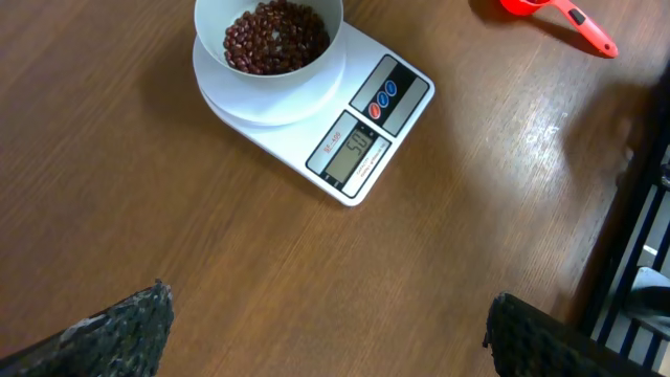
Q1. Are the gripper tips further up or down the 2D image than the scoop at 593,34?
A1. down

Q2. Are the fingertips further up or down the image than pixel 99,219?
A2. down

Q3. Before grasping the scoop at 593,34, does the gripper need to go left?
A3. no

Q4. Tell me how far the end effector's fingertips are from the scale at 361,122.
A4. 0.251 m

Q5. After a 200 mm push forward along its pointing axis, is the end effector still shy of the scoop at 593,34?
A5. yes

